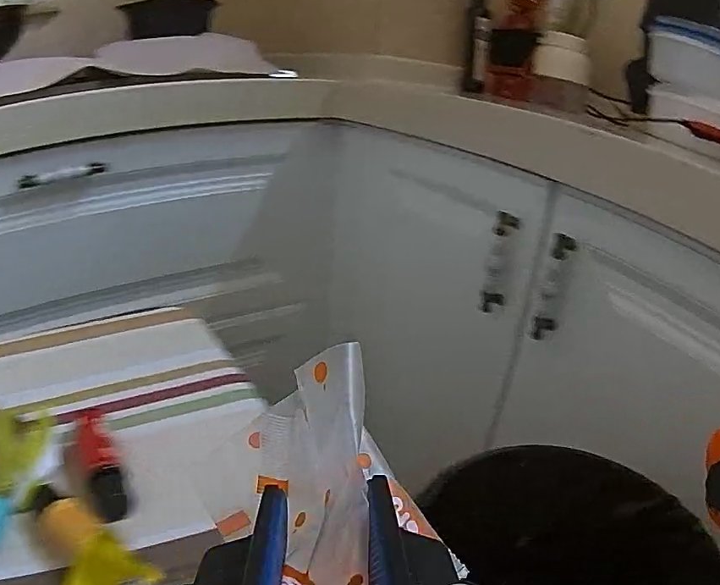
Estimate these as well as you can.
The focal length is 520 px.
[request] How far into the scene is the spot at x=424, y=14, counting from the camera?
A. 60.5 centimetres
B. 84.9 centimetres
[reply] B.
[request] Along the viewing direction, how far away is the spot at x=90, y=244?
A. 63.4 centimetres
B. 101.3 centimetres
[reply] A.
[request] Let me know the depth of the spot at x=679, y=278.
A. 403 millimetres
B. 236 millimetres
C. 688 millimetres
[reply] A.
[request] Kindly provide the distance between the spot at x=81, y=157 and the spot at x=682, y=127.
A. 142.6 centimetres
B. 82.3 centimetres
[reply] B.
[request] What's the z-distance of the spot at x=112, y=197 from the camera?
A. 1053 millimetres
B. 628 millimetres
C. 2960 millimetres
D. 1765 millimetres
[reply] B.
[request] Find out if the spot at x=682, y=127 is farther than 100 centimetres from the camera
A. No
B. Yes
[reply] A.
